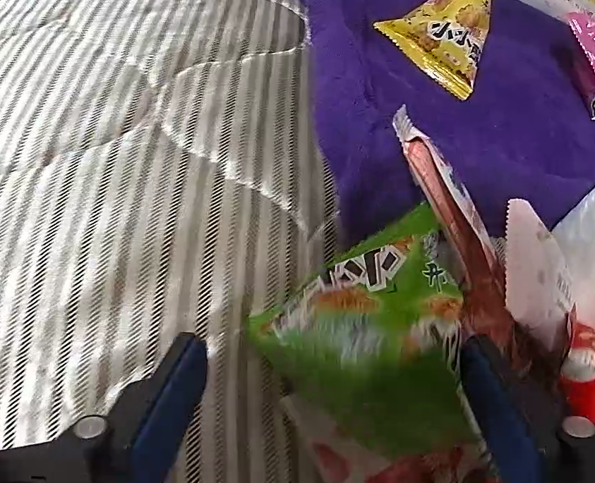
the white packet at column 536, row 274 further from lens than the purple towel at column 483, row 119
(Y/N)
N

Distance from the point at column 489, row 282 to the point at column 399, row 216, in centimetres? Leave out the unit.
4.6

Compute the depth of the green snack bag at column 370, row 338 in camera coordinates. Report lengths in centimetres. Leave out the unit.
11.5

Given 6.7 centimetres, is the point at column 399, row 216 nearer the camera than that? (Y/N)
N

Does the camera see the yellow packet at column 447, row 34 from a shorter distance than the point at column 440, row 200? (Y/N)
N

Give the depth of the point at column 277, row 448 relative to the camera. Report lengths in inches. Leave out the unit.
5.2

